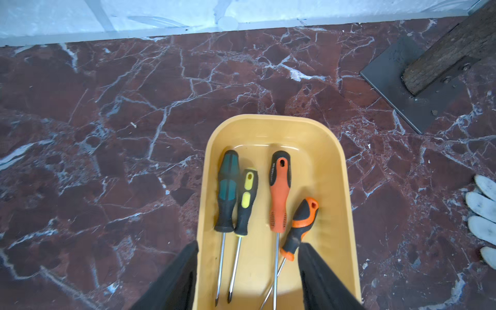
(1) Is the short orange-black screwdriver inside 8 centimeters of the manipulator's finger tips?
Solution: Nope
